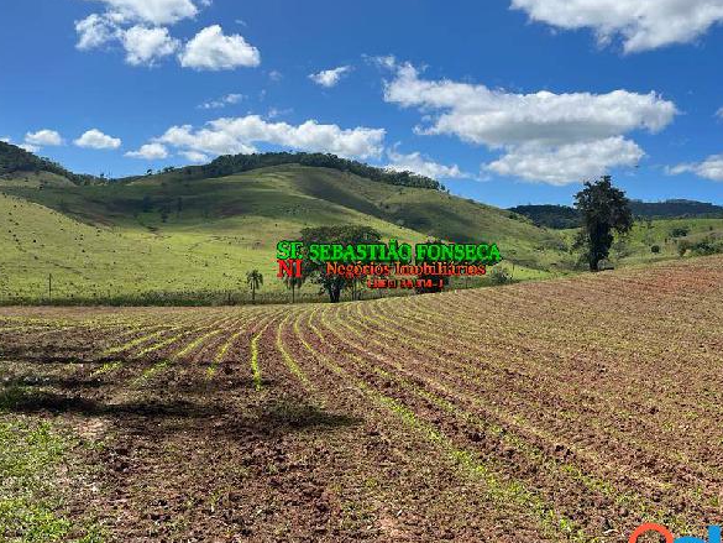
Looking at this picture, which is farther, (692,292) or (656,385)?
(692,292)

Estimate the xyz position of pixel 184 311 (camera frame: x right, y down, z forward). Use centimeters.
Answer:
(-2458, 557, 7692)

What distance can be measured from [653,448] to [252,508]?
11917mm

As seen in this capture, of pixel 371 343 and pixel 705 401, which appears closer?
pixel 705 401

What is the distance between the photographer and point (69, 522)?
11.8 metres

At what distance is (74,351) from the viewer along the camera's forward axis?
32115mm

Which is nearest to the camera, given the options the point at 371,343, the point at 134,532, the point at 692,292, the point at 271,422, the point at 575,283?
the point at 134,532

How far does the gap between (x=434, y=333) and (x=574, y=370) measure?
15.1m

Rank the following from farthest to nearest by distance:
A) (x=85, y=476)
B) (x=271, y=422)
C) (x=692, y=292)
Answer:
1. (x=692, y=292)
2. (x=271, y=422)
3. (x=85, y=476)

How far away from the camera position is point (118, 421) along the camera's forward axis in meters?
18.8

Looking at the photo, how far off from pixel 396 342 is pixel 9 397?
75.4 ft

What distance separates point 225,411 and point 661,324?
31320mm

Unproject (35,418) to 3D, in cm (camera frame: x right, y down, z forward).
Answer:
(-1068, 484, 1837)

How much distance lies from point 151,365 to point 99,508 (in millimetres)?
17228

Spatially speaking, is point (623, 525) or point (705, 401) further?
point (705, 401)

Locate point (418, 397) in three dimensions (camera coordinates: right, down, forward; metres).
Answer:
(2.42, 5.31, 22.63)

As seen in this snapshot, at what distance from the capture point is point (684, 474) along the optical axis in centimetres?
1429

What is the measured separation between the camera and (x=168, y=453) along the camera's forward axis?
16317 mm

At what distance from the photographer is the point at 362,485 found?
1427 centimetres

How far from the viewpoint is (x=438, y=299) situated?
6551 cm

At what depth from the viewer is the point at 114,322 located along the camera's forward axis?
52.6 m

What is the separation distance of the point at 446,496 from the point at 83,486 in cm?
896

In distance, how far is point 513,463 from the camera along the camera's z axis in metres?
15.4
